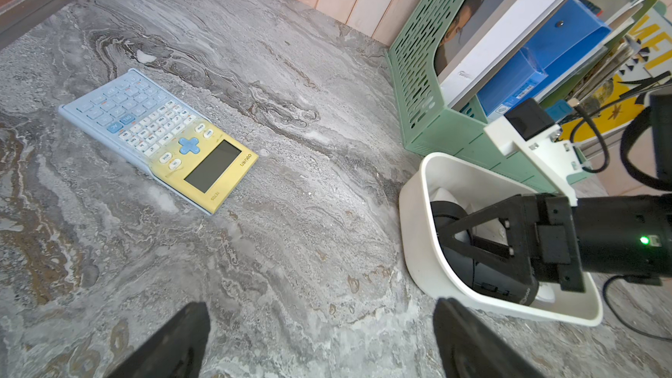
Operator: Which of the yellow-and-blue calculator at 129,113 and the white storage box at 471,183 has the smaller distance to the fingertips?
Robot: the yellow-and-blue calculator
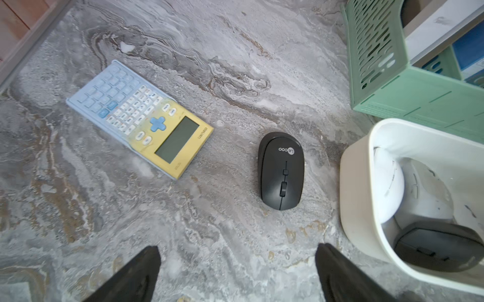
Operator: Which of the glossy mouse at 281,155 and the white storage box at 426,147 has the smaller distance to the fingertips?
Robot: the glossy mouse
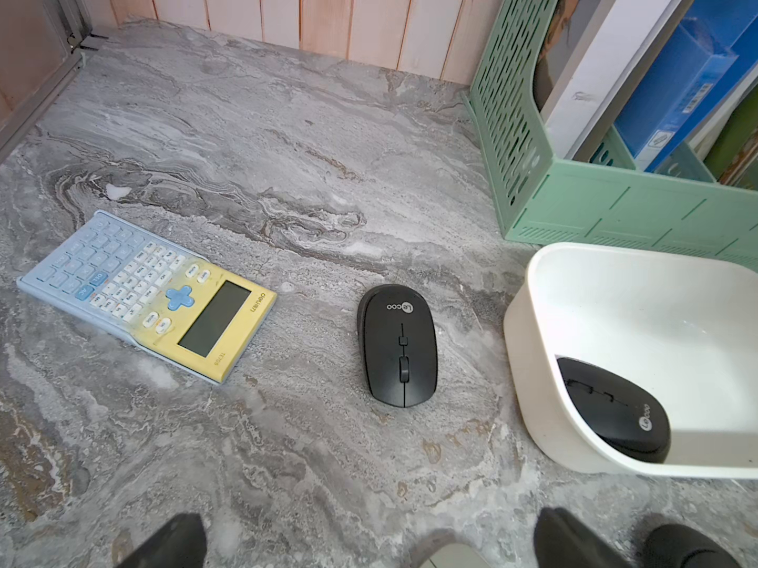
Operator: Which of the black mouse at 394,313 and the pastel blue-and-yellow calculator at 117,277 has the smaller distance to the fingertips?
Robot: the black mouse
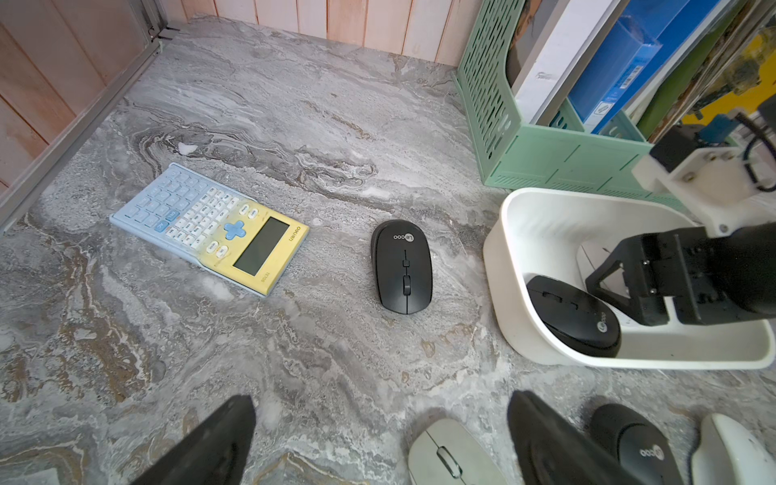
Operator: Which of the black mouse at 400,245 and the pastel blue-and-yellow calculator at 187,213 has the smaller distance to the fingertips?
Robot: the black mouse
